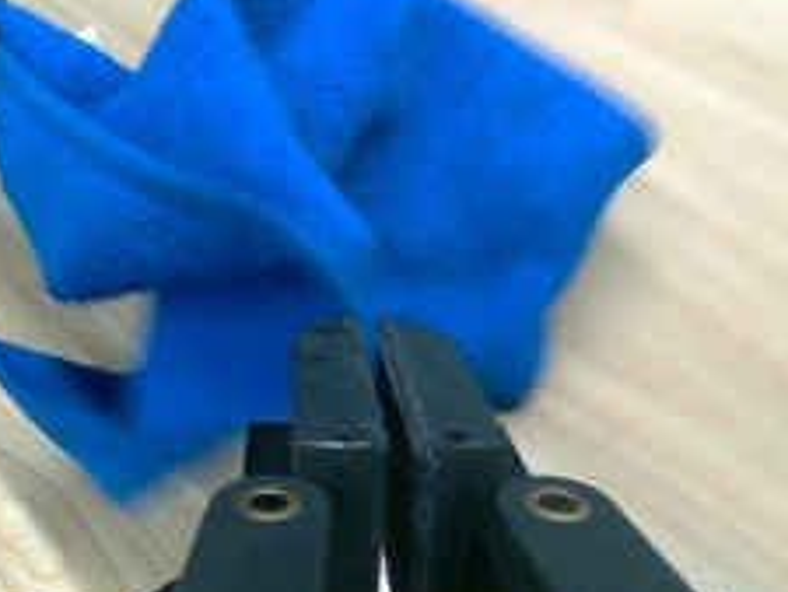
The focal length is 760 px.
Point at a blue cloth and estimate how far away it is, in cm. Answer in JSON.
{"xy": [267, 152], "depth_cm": 14.3}
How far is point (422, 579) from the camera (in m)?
0.076
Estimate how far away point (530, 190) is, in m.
0.197
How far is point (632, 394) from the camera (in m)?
0.195
